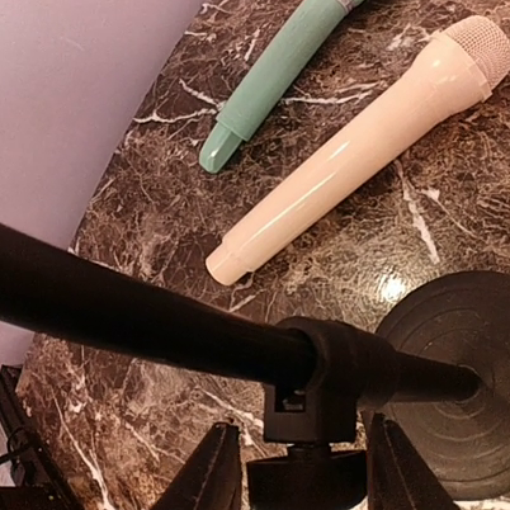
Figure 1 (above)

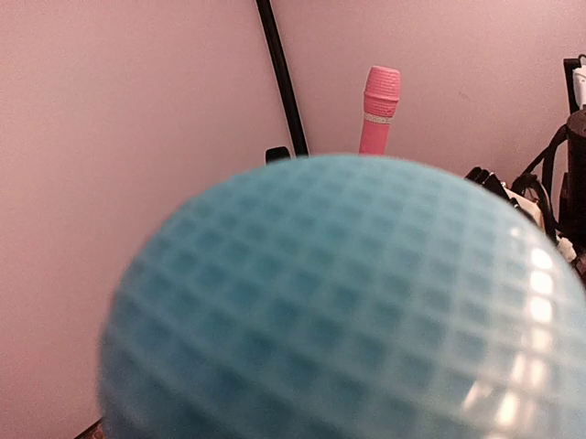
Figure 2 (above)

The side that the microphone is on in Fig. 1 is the right.
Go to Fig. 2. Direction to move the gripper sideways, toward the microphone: right.
